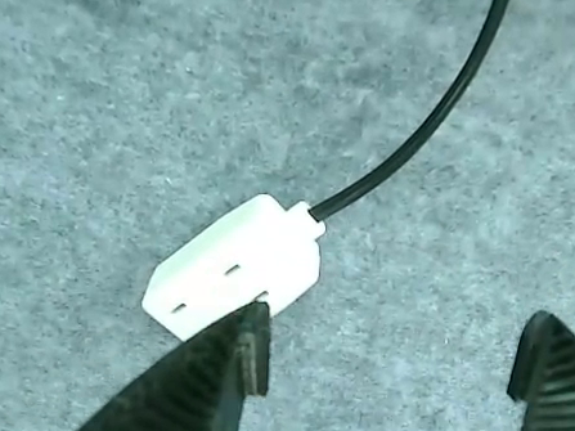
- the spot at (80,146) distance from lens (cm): 17.5
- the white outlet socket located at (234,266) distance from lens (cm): 16.6
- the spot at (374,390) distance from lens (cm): 20.6
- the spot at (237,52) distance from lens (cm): 16.2
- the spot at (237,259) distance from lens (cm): 16.5
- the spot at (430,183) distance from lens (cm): 17.4
